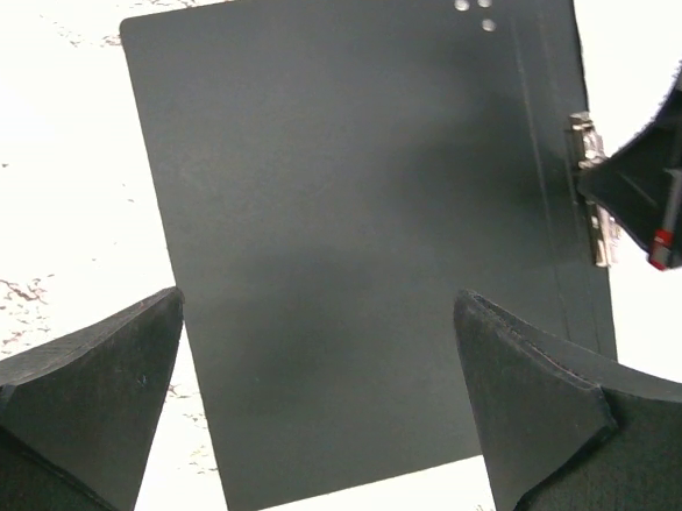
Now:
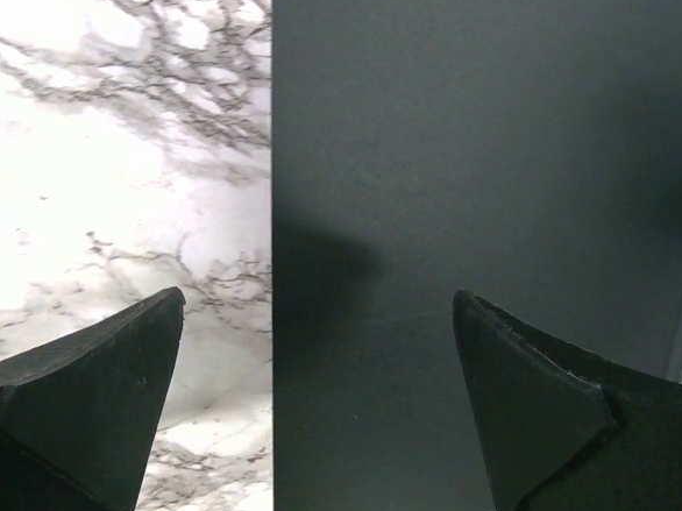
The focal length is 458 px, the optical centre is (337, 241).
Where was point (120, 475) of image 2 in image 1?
on the gripper
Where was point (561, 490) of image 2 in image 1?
on the gripper
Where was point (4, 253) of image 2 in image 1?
[44, 204]
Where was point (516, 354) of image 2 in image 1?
on the gripper
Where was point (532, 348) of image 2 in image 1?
on the gripper
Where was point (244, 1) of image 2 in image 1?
out of view
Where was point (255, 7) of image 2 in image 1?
out of view
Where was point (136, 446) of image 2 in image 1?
on the gripper
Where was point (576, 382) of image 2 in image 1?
on the gripper
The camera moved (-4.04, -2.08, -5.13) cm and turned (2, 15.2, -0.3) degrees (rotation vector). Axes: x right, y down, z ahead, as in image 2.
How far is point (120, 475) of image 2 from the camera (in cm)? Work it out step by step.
Same point in image 1: it moves with the camera, so can't triangulate
Estimated depth ≈ 10.6 cm
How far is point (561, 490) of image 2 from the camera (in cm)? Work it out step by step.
Same point in image 1: it moves with the camera, so can't triangulate
Estimated depth ≈ 7.9 cm
